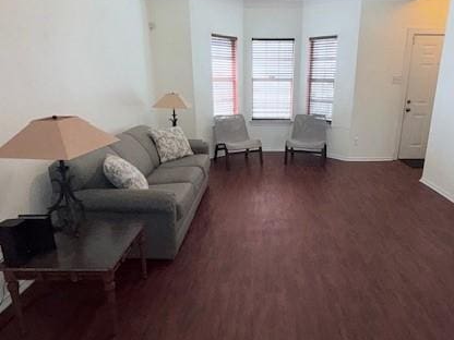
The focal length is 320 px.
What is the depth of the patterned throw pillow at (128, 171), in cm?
257.8
